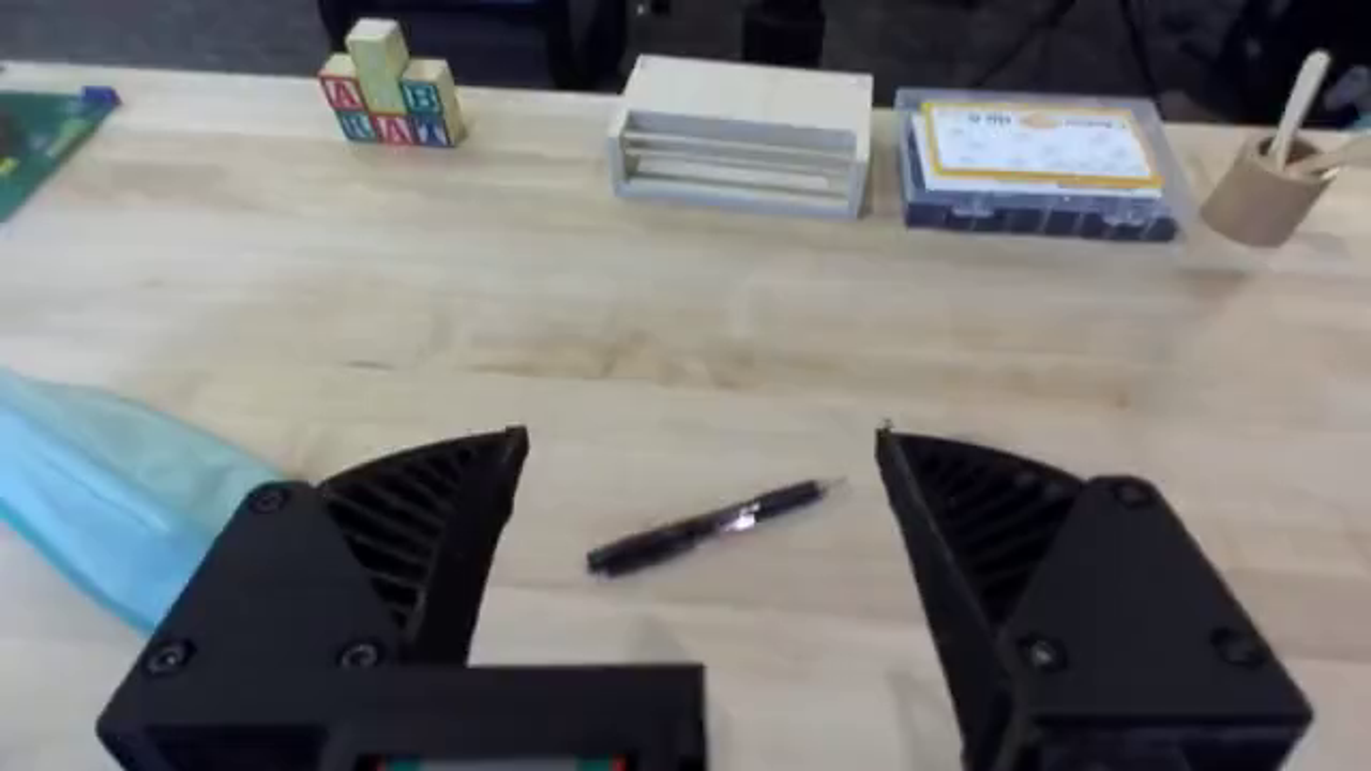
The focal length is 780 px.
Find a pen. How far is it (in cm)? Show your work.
Position in the image: (707, 525)
Edges: (587, 568), (829, 488)
Apparent size = sqrt((829 - 587)^2 + (568 - 488)^2) = 255 px
Real size ≈ 13.5 cm
Depth = focal length * real size / apparent size = 780 * 13.5 / 255 = 41.3 cm
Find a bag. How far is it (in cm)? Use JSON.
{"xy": [118, 493], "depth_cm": 32.7}
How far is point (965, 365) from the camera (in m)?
0.487
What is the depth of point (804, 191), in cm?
57.4
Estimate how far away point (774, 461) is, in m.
0.443
